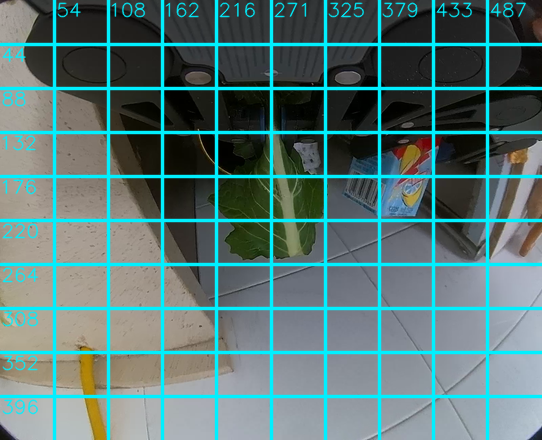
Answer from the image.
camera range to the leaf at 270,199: 131 mm
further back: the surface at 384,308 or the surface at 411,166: the surface at 384,308
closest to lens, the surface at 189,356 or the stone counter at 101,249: the stone counter at 101,249
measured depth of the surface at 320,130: 89 mm
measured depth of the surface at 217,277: 384 mm
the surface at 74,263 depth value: 168 mm
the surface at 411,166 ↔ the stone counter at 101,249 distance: 242 mm
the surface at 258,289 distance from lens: 354 mm
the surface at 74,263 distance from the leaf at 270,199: 183 mm
